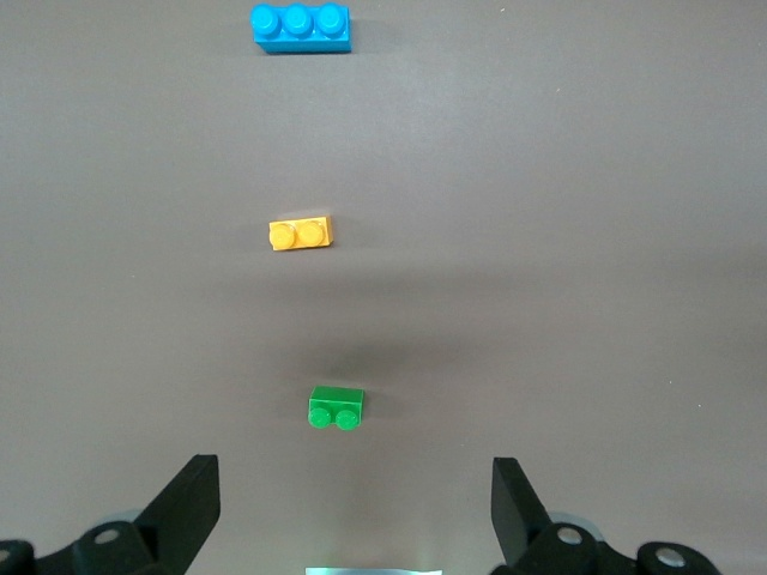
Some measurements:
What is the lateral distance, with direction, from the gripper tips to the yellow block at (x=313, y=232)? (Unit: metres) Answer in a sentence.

Centering the tool tip on the yellow block at (x=313, y=232) calls for a sideways translation of 0.07 metres left.

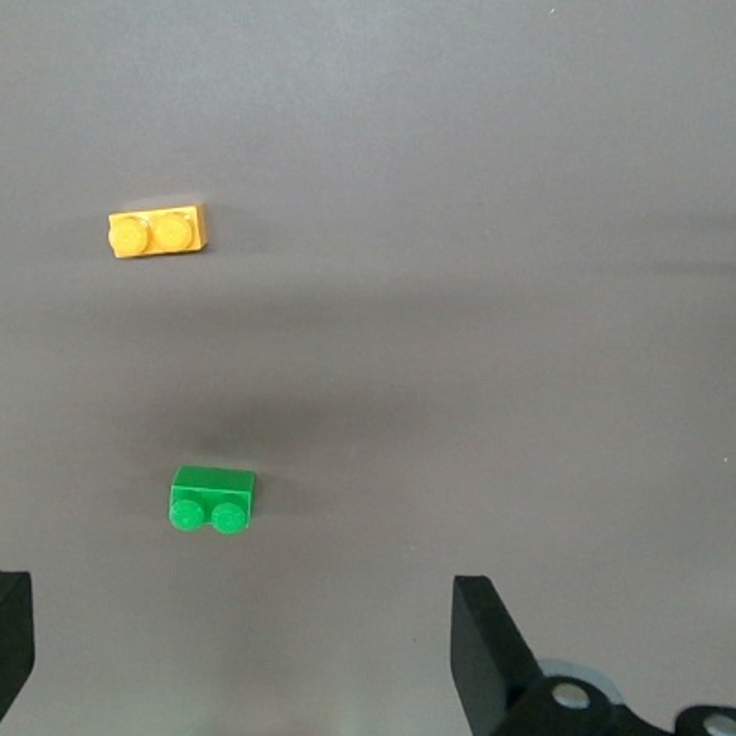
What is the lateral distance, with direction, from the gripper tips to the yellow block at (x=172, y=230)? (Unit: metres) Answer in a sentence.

Centering the tool tip on the yellow block at (x=172, y=230) calls for a sideways translation of 0.07 metres left.

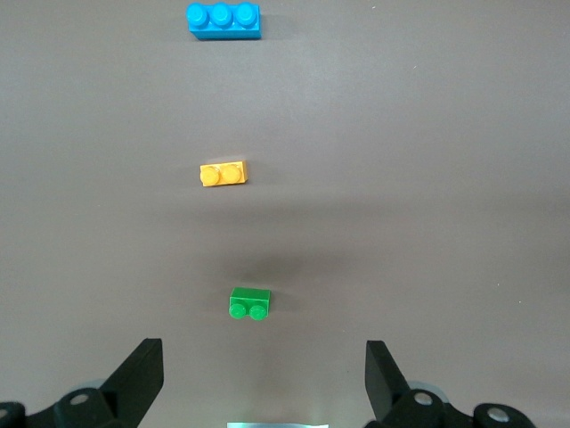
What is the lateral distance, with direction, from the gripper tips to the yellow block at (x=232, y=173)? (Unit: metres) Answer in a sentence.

Centering the tool tip on the yellow block at (x=232, y=173) calls for a sideways translation of 0.07 metres left.

